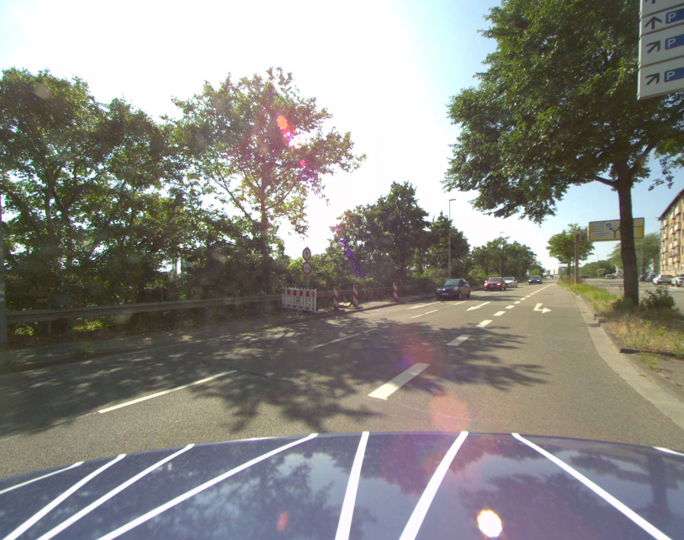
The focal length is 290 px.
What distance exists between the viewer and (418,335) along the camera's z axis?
335 inches

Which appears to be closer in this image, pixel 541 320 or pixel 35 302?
pixel 35 302

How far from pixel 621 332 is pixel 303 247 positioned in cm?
1665

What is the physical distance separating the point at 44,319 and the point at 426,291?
2393 cm

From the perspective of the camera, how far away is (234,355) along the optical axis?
279 inches

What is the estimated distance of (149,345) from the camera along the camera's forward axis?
824 cm

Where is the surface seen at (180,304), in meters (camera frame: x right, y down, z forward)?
(-5.68, 1.26, 10.86)

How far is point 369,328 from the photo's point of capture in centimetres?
1021

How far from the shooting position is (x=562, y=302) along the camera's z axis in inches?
643

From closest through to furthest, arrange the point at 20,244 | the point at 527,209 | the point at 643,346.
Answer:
the point at 643,346 < the point at 20,244 < the point at 527,209

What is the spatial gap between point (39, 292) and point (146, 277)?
2537 millimetres

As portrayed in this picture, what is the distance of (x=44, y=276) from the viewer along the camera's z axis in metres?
8.49

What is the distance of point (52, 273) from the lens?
872 centimetres

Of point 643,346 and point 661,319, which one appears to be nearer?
point 643,346

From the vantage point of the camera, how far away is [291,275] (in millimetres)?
16157

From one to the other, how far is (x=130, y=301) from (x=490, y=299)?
65.4 ft

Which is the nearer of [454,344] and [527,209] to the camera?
[454,344]

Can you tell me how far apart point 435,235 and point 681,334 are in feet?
66.9

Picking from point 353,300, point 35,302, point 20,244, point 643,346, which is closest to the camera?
point 643,346

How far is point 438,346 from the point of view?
22.8ft

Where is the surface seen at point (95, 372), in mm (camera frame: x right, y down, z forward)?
(-4901, 2075, 6193)

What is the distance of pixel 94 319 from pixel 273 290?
28.8 feet

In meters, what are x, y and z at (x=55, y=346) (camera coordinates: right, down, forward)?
(-7.18, 1.94, 7.93)
